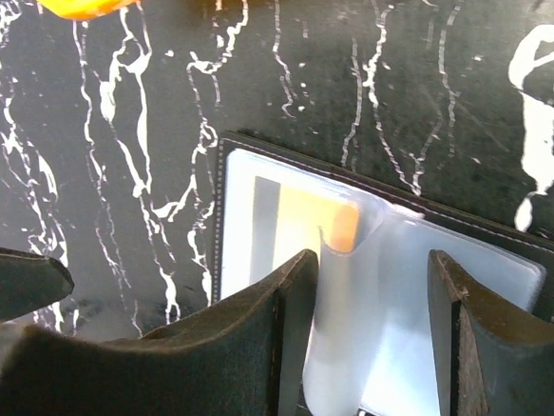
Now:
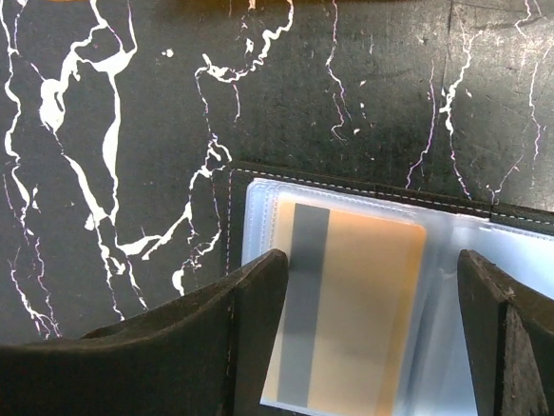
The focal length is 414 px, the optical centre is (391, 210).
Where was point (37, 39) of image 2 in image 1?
[95, 52]
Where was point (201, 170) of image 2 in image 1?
[198, 148]
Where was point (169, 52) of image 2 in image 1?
[170, 53]
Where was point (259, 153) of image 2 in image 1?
[235, 132]
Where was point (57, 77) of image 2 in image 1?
[108, 80]
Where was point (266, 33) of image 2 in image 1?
[230, 29]
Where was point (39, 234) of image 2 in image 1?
[108, 201]
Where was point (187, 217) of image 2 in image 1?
[193, 187]
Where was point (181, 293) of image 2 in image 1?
[195, 250]
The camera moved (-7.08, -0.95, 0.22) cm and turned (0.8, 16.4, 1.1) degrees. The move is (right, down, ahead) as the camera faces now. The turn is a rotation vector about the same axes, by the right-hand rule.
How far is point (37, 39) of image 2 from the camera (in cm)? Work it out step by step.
Same point in image 1: (95, 52)
Lens distortion: small
Corrected for the turn = (95, 52) rotated by (-0.8, -16.4, -1.1) degrees = (-140, 18)
Shift in x = -140 - 37 = -177 px
Pixels from centre = -140 - 391 = -531 px
Depth = (focal length * move right - pixels from centre * move ahead) / shift = (414 * (-7.08) - (-531) * 0.22) / (-177) = (-2931.12 - (-116.82)) / (-177) = -2814.3 / (-177) = 15.9 cm
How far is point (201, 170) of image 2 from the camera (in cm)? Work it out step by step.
Same point in image 1: (198, 148)
Lens distortion: small
Corrected for the turn = (198, 148) rotated by (-0.8, -16.4, -1.1) degrees = (25, 147)
Shift in x = 25 - 201 = -176 px
Pixels from centre = 25 - 391 = -366 px
Depth = (focal length * move right - pixels from centre * move ahead) / shift = (414 * (-7.08) - (-366) * 0.22) / (-176) = (-2931.12 - (-80.52)) / (-176) = -2850.6 / (-176) = 16.2 cm
